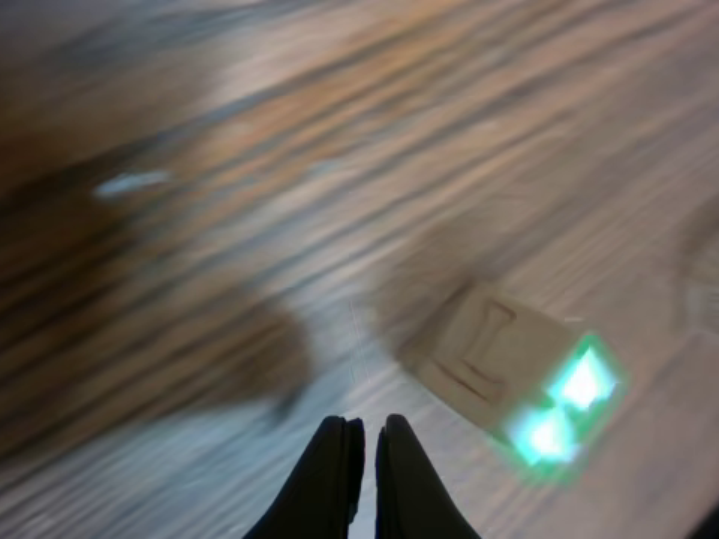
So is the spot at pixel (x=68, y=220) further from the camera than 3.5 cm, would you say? Yes.
